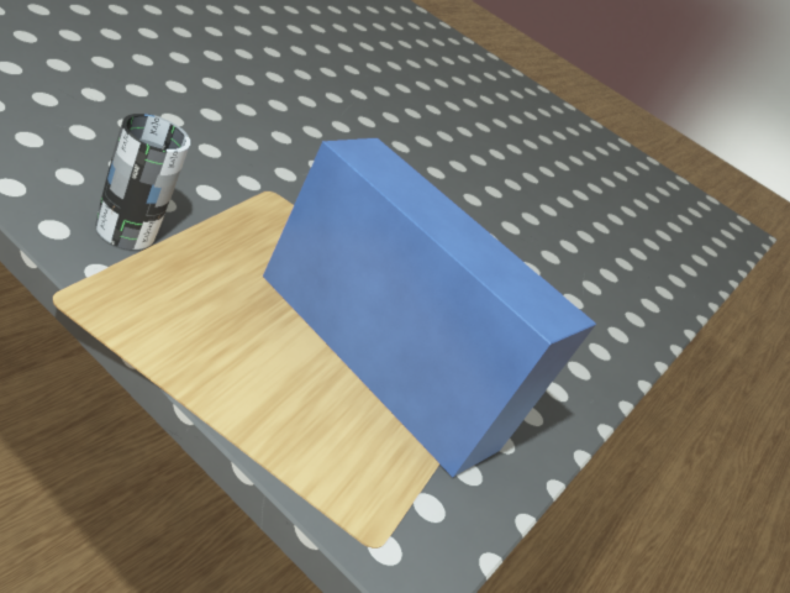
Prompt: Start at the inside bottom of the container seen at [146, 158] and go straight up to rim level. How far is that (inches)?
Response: 3.3

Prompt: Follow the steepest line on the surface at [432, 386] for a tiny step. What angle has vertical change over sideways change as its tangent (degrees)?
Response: 90

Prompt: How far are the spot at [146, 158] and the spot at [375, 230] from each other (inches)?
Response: 6.8

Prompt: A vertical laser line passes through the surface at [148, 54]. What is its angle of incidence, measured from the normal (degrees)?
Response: 0

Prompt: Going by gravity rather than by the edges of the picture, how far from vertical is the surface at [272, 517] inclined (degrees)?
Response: 0

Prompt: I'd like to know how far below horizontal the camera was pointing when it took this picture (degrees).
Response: 31

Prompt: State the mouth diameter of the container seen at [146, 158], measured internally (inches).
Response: 1.8

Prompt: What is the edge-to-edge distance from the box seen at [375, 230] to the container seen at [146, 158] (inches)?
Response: 3.5

